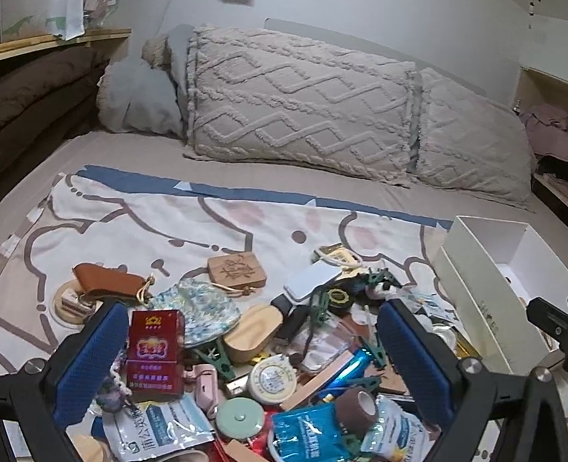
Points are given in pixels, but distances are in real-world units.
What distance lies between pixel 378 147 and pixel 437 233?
347 mm

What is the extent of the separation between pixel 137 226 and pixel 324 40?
40.87 inches

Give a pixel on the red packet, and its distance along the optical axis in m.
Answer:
(155, 352), 0.251 m

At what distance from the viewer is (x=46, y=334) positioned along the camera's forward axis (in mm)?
244

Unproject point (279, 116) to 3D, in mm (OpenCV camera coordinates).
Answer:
(-8, -290, 722)

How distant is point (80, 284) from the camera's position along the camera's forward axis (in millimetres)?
272

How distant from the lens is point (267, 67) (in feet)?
2.235

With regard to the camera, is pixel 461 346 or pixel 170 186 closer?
pixel 461 346

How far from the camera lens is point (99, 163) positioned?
1.934 ft

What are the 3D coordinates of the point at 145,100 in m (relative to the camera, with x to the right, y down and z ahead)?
(-0.370, -0.354, 0.691)

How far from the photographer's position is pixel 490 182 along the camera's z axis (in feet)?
2.950

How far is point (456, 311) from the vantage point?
0.439m

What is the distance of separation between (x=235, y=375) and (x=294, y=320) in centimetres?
10.3

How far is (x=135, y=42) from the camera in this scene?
36.87 inches

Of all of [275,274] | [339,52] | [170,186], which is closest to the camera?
[275,274]

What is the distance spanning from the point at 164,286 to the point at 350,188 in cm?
54.8

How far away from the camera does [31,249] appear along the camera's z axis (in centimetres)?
31.1

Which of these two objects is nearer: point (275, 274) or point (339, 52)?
point (275, 274)
